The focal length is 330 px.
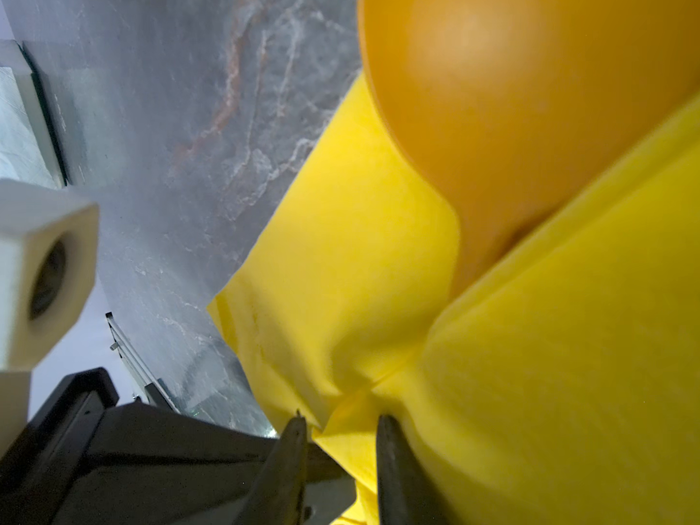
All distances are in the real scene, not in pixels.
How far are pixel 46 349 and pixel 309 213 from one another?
0.07 metres

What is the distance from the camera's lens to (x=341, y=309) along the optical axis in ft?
0.30

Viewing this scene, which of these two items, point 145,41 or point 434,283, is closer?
point 434,283

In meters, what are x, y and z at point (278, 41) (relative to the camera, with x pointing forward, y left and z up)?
(0.080, 0.018, 0.052)

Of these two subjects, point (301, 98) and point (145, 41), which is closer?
point (301, 98)

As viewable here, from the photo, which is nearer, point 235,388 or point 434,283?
point 434,283

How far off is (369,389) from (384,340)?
0.02 metres

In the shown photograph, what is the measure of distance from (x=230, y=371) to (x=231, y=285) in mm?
71

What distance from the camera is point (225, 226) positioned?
13.4 centimetres

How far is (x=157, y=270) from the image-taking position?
231 millimetres

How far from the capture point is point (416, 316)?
7.6cm

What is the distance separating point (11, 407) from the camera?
0.09m

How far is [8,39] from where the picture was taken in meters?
0.36

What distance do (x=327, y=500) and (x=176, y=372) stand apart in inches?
9.40

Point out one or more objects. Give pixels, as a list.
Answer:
- utensils (526,94)

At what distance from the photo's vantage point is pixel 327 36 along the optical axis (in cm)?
7.0

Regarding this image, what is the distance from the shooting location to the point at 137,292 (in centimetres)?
31.1

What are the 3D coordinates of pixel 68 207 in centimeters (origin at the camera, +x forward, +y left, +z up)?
(7.1, 6.3, 1.2)
